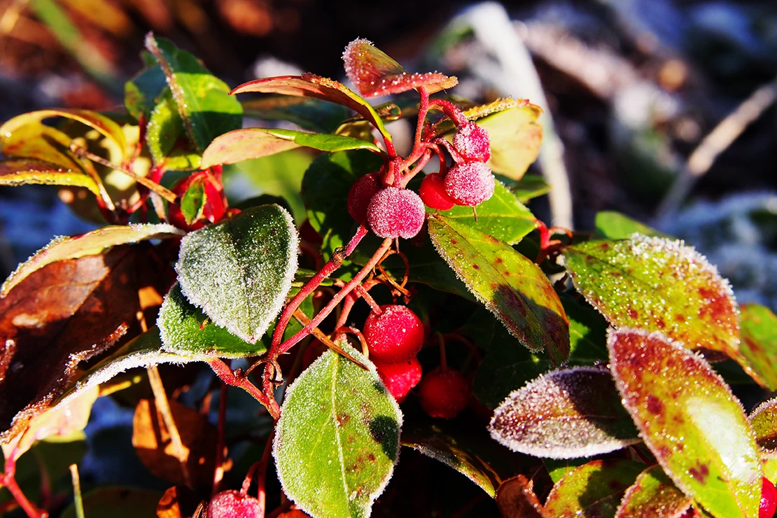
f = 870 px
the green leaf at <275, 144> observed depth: 13 centimetres
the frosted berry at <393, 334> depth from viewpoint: 13 centimetres
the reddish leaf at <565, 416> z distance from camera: 12 centimetres
